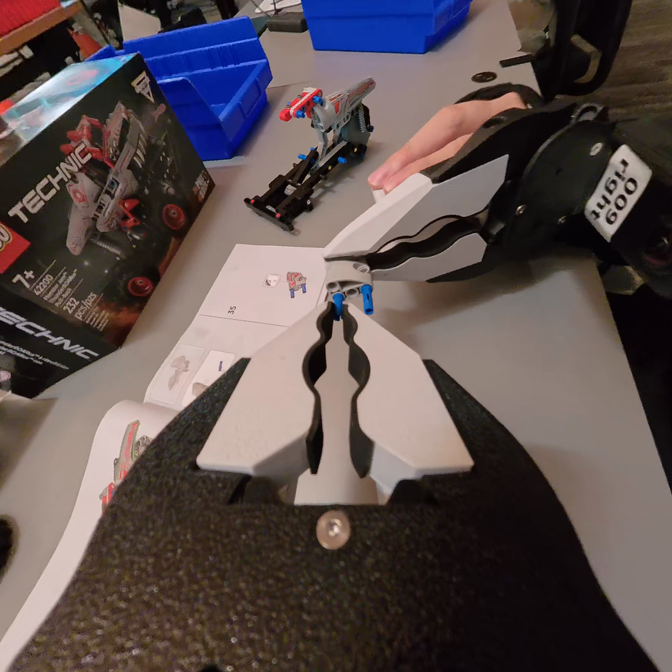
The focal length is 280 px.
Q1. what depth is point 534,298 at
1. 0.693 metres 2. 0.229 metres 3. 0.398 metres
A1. 2.

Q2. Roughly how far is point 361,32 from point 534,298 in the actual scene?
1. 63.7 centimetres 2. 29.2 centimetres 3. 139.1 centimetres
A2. 1.

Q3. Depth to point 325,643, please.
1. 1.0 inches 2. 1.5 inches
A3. 2.

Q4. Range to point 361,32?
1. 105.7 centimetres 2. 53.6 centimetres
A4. 2.

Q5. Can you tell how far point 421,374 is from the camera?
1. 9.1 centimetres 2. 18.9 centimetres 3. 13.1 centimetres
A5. 1.

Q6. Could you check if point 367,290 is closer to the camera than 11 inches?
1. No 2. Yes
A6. 2.

